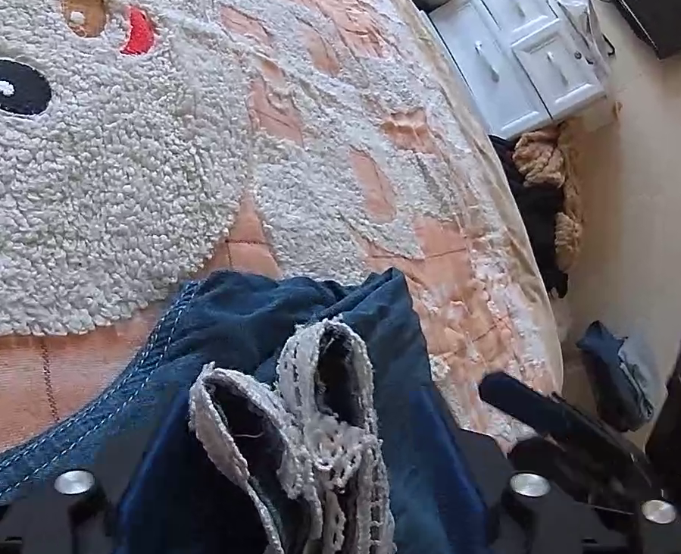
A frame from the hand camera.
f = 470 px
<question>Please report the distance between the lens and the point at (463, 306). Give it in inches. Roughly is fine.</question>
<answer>It's roughly 14 inches from the lens.</answer>
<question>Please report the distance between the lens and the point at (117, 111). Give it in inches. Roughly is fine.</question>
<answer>It's roughly 6 inches from the lens.</answer>
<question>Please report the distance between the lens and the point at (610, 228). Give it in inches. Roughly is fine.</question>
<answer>It's roughly 58 inches from the lens.</answer>
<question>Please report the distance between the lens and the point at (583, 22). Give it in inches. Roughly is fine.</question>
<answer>It's roughly 45 inches from the lens.</answer>
